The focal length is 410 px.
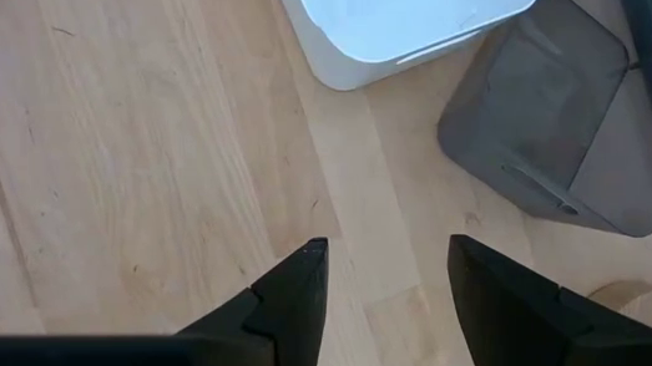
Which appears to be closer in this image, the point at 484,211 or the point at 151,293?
the point at 151,293

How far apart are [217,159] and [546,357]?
23.8 cm

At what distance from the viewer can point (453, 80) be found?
30.4cm

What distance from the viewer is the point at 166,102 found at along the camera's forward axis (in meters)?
0.267

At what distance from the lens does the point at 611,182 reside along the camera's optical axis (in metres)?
0.316

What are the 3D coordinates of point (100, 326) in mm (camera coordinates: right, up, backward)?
(-137, -88, -251)

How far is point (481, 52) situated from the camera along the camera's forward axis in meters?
0.304

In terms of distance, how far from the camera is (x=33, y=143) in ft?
0.825

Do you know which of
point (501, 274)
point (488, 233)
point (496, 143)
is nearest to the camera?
point (501, 274)

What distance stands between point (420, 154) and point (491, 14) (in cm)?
10.5

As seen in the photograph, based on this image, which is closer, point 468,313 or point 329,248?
point 468,313

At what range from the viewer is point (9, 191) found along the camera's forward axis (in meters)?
0.248

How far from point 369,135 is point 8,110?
0.739 ft

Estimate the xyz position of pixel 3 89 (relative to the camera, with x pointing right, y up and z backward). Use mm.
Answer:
(-193, 56, -251)

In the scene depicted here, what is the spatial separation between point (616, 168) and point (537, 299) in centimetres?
32.5

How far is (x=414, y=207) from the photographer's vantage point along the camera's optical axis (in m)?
0.292

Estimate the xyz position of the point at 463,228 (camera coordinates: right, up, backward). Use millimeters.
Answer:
(103, -34, -297)

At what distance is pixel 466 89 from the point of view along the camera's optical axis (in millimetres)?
277

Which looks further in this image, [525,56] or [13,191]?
[525,56]

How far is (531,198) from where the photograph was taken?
0.266 meters

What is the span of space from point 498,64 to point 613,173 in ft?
0.436

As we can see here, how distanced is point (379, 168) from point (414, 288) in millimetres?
90

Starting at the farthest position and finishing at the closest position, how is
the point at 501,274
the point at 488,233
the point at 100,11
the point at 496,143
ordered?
the point at 488,233
the point at 100,11
the point at 496,143
the point at 501,274
